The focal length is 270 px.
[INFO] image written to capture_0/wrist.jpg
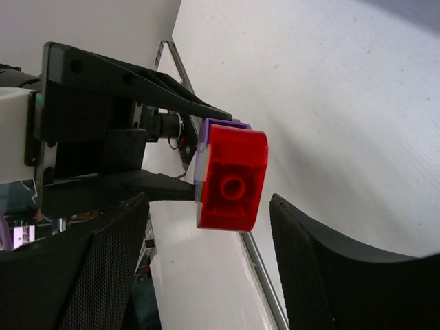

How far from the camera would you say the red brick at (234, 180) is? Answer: 14.8 centimeters
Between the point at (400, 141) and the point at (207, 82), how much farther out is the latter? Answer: 33.2 centimeters
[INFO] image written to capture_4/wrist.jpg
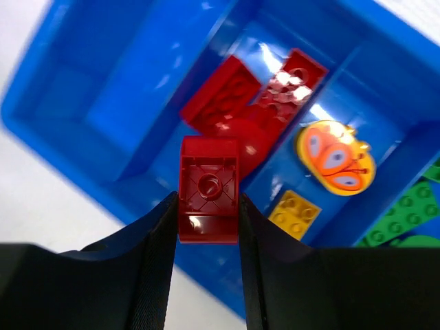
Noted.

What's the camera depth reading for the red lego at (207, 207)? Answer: 13.7 centimeters
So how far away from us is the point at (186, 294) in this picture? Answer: 27.6 centimeters
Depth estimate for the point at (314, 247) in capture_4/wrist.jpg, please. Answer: 23.1 centimeters
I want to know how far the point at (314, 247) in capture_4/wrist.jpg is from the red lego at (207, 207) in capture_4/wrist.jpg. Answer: 13.7 centimeters
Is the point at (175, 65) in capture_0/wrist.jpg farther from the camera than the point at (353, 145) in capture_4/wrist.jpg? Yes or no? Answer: yes
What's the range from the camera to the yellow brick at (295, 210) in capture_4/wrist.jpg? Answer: 22.5 centimeters
